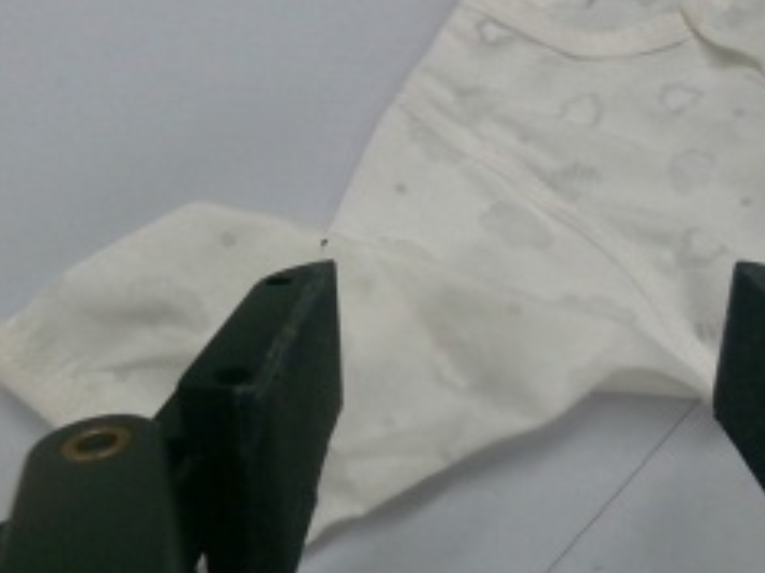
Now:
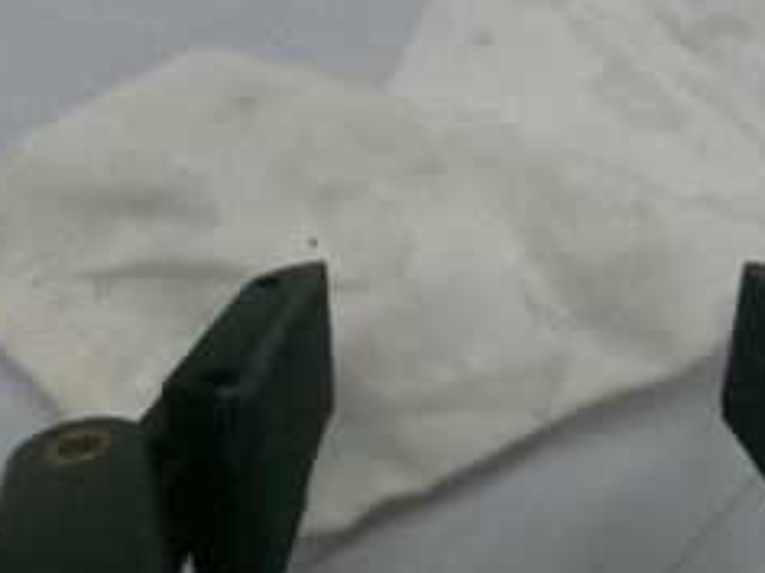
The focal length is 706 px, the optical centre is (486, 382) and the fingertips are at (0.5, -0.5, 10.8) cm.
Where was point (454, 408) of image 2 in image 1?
[384, 454]
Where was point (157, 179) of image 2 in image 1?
[163, 297]
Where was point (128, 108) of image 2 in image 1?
[142, 246]
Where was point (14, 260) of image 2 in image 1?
[59, 358]
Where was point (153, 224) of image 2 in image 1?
[161, 329]
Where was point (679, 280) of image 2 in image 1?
[543, 358]
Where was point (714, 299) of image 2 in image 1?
[568, 370]
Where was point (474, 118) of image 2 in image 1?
[396, 246]
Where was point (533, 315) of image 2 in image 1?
[440, 386]
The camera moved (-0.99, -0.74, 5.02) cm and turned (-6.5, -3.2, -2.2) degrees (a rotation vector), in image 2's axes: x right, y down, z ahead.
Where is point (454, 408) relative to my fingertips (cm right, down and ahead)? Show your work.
In image 1: (384, 454)
Lens distortion: small
With the camera's turn undone = (384, 454) rotated by (6.5, 3.2, 2.2) degrees = (423, 370)
Shift in y = 370 - 408 = -38 px
Pixels from centre = 370 - 382 = -12 px
Depth = (focal length * move down - pixels from centre * move ahead) / shift = (706 * (-0.74) - (-12) * 5.02) / (-38) = (-522.44 - (-60.24)) / (-38) = -462.2 / (-38) = 12.2 cm
Right of the camera = (x - centre x) * depth / focal length = (454 - 486) * 12.2 / 706 = -0.6 cm
Down from the camera = (y - centre y) * depth / focal length = (408 - 382) * 12.2 / 706 = 0.4 cm
From the fingertips = (right, down, depth) - fingertips = (-0.6, 0.4, 12.2) - (0.5, -0.5, 10.8) = (-1.1, 0.9, 1.4) cm
If I closed now, would that point be between the fingertips? maybe
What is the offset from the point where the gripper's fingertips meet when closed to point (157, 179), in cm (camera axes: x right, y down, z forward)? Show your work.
In image 1: (163, 297)
Lens distortion: small
With the camera's turn undone = (163, 297) rotated by (6.5, 3.2, 2.2) degrees = (208, 206)
Shift in x = 208 - 157 = 51 px
Pixels from centre = 208 - 486 = -278 px
Depth = (focal length * move right - pixels from centre * move ahead) / shift = (706 * (-0.99) - (-278) * 5.02) / 51 = (-698.94 - (-1395.56)) / 51 = 696.62 / 51 = 13.7 cm
Right of the camera = (x - centre x) * depth / focal length = (157 - 486) * 13.7 / 706 = -6.4 cm
Down from the camera = (y - centre y) * depth / focal length = (179 - 382) * 13.7 / 706 = -3.9 cm
From the fingertips = (right, down, depth) - fingertips = (-6.4, -3.9, 13.7) - (0.5, -0.5, 10.8) = (-6.9, -3.4, 2.9) cm
If I closed now, would that point be between the fingertips? no
